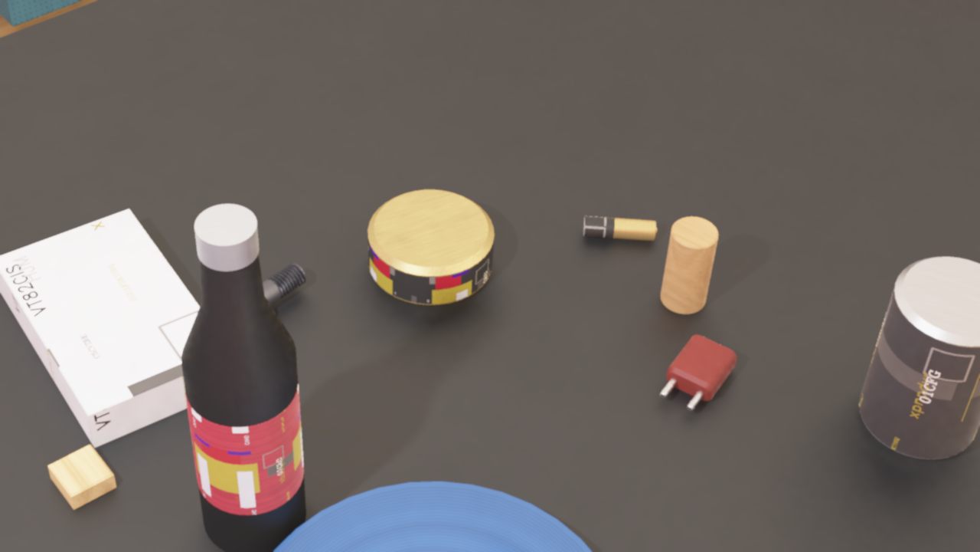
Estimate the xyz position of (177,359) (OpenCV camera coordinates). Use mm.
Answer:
(-192, 51, 969)

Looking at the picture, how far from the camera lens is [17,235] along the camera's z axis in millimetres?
1086

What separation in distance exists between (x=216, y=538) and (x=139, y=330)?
15.6 cm

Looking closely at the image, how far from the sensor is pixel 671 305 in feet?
3.468

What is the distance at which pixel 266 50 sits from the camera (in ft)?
4.102

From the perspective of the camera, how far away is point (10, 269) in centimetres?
101.9

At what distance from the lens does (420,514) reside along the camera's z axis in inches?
35.99

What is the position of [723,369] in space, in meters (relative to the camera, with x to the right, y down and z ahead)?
(0.149, 0.060, 1.004)

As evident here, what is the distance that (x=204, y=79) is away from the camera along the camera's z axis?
122.0 cm

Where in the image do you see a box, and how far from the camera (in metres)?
[104, 322], 0.989 metres

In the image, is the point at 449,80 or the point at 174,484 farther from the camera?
the point at 449,80

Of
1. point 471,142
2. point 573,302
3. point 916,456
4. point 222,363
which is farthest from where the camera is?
point 471,142

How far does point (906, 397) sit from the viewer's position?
3.101 feet

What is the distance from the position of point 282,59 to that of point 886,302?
50.1 centimetres

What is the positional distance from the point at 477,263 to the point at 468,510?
0.628ft

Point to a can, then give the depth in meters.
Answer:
[430,247], 1.045 meters

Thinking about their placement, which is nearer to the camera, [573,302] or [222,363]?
[222,363]

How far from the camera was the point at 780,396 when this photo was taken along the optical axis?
101.0cm

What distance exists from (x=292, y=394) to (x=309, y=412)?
14.9 cm
